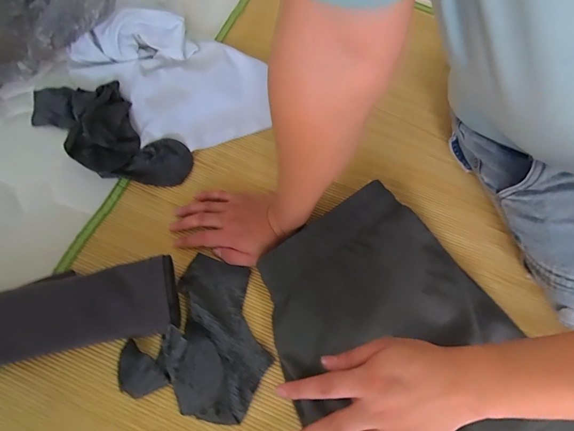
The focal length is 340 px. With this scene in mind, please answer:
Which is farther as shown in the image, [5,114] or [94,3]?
[5,114]

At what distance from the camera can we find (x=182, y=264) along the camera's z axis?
432mm

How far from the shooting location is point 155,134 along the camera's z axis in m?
0.50

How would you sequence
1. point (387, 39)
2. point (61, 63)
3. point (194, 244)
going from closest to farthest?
point (387, 39)
point (194, 244)
point (61, 63)

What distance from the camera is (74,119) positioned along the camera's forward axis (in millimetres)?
483

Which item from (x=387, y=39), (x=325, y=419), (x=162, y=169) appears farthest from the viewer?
(x=162, y=169)

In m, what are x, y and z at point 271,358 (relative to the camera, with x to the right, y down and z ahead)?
(-0.018, 0.164, 0.390)

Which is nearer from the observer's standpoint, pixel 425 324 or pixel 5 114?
pixel 425 324

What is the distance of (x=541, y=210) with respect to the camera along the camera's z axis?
1.269 ft

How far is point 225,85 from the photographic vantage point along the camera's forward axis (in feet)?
1.72

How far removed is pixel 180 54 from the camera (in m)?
0.55

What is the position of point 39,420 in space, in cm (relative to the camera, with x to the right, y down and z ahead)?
(-26.9, 22.3, 36.8)

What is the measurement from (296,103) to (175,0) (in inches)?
20.27

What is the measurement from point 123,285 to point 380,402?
29.5cm

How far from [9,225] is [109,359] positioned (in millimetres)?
223

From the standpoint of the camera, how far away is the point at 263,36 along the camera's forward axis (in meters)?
0.61

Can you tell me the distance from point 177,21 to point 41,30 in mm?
189

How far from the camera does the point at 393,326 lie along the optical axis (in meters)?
0.38

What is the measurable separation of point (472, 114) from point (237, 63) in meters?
0.35

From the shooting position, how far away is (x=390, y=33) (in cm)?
22.8

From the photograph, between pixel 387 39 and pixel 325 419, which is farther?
pixel 325 419

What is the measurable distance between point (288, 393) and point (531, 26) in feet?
1.06

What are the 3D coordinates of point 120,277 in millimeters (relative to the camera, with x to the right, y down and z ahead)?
(-190, 71, 388)
